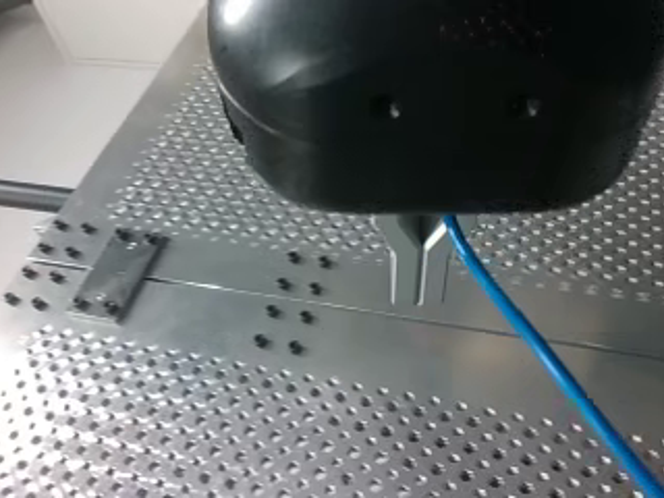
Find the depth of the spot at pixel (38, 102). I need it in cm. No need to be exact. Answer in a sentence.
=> Seen from the camera, the spot at pixel (38, 102) lies at a depth of 199 cm.
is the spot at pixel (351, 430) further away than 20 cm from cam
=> yes
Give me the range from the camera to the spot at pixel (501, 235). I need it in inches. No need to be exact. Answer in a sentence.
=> From where the picture was taken, the spot at pixel (501, 235) is about 22 in away.
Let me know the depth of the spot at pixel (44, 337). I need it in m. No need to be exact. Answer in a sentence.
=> The spot at pixel (44, 337) lies at roughly 0.55 m from the camera.
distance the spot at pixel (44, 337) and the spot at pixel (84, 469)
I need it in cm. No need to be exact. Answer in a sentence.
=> The spot at pixel (44, 337) and the spot at pixel (84, 469) sit about 14 cm from each other.
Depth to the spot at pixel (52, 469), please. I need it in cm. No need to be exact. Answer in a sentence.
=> The range from the camera to the spot at pixel (52, 469) is 47 cm.
